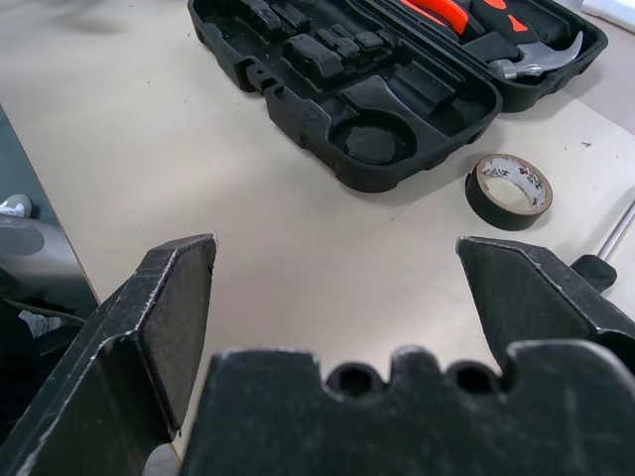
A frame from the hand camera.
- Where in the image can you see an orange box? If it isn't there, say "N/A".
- N/A
- At which pixel can you see the tape roll, and how far away, in millimeters? If it isn't there, say "N/A".
- (508, 191), 239 mm
- Estimate the distance between the camera and the spot at (568, 196). Tell me briefly.
- About 238 mm from the camera.
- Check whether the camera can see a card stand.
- no
- Give an estimate of the distance between the spot at (385, 320) and the spot at (464, 94). Tell me briefly.
- About 184 mm.
